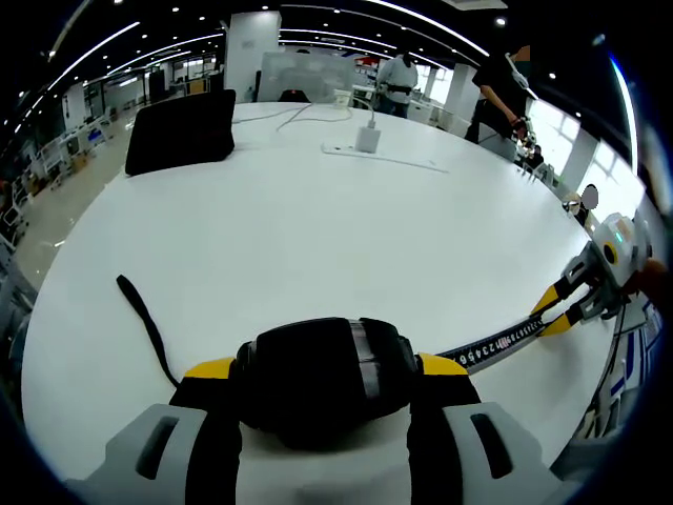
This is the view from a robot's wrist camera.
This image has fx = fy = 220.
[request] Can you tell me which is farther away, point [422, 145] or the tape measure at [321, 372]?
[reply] Point [422, 145]
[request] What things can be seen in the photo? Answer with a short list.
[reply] tape measure, grippers, white table, black flat object, white plug, cables, people
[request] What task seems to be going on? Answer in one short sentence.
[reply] Two grippers are pulling out the blade of a tape measure.
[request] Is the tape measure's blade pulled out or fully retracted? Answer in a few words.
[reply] partly pulled out
